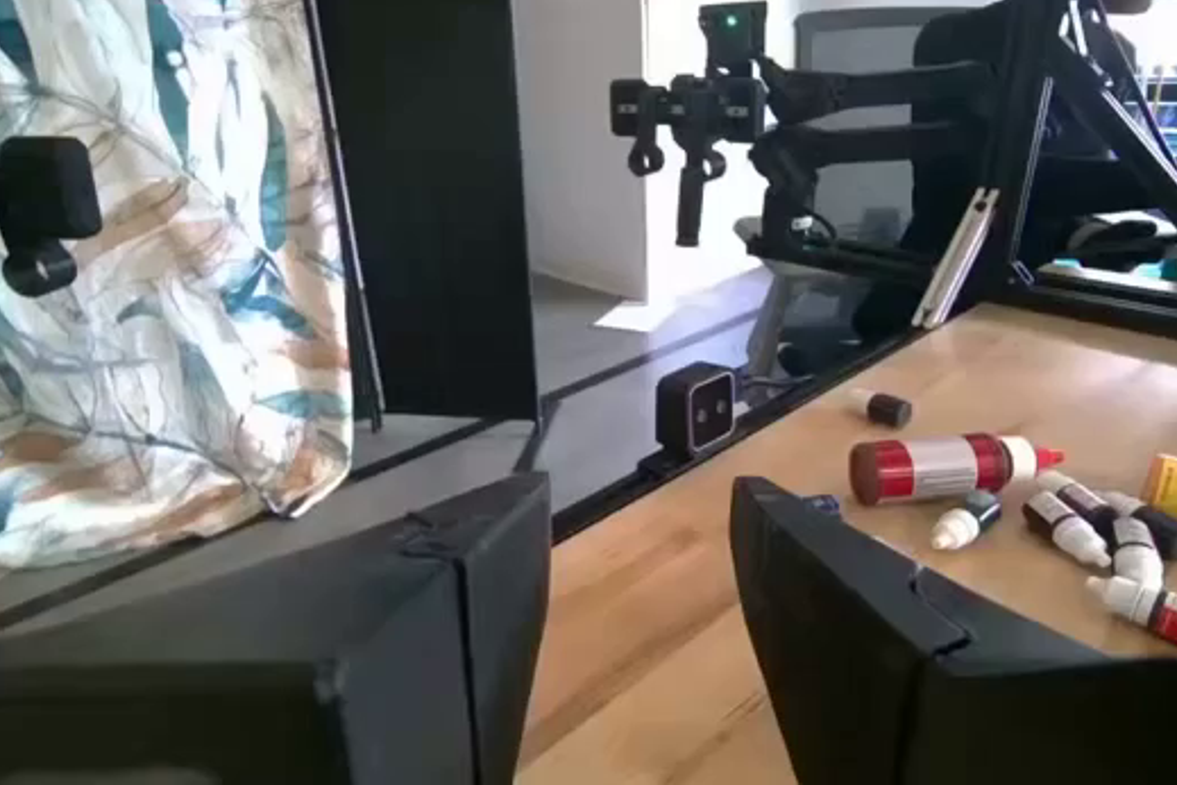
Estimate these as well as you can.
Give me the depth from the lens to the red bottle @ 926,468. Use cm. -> 39.6 centimeters
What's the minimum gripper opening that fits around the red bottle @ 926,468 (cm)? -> 3.1 centimeters
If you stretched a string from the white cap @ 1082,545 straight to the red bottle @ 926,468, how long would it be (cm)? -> 7.8 centimeters
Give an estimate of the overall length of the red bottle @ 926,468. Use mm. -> 124 millimeters
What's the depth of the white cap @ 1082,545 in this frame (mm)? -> 352 millimeters
